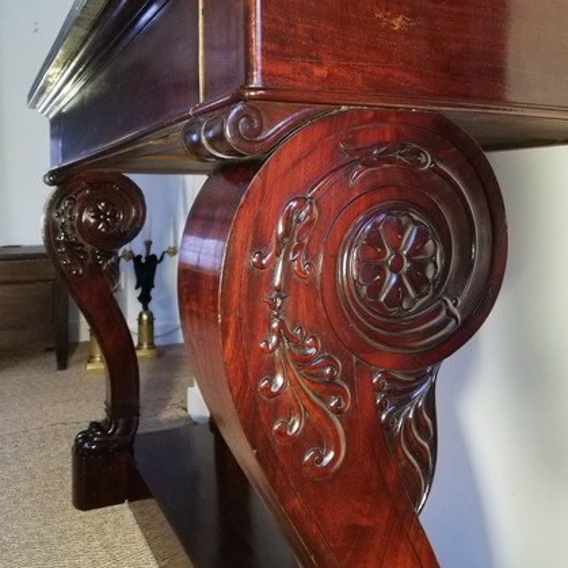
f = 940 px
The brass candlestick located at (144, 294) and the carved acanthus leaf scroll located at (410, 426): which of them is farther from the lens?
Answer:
It's the brass candlestick.
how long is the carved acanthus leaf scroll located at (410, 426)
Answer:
Somewhere around 0.11m.
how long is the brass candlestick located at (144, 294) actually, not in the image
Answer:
around 0.35m
